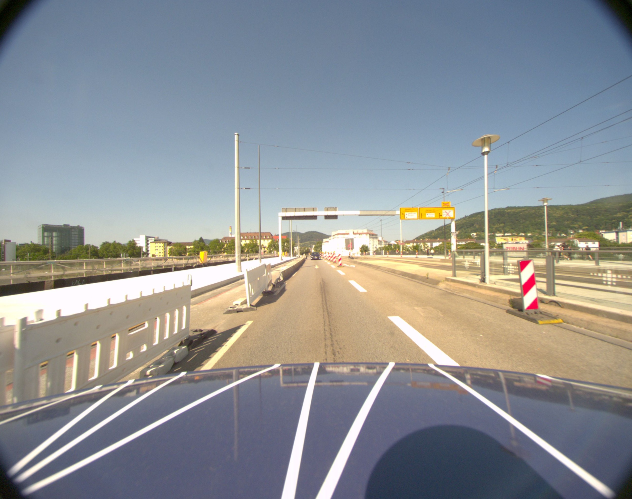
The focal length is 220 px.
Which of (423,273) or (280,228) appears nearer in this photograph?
(423,273)

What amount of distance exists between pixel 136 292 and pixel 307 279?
7.65 metres

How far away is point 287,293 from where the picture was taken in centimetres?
877

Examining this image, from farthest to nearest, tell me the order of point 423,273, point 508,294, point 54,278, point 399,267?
point 399,267 → point 423,273 → point 54,278 → point 508,294

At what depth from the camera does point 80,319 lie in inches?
207

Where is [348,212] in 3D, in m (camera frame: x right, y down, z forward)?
(5.04, -6.35, 36.04)

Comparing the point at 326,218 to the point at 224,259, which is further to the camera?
the point at 326,218

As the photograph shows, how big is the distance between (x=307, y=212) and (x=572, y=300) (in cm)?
3260

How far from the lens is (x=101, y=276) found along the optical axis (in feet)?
36.2

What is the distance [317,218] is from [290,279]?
25030 millimetres

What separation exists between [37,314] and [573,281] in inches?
687

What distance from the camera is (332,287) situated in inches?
386

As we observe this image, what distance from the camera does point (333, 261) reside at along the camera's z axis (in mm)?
30321

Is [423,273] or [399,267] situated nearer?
[423,273]

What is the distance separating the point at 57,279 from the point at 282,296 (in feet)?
31.1

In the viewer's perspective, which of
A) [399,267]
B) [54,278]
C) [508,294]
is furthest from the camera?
[399,267]

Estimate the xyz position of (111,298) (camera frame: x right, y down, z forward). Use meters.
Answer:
(-6.97, 1.57, 7.52)

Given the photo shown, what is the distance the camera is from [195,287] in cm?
976

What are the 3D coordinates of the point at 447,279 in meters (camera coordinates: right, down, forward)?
(5.87, 1.25, 9.97)

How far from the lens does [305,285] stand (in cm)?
1074

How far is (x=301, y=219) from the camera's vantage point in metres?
36.7

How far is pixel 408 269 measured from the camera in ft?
50.0

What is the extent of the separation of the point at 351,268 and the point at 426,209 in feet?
78.4
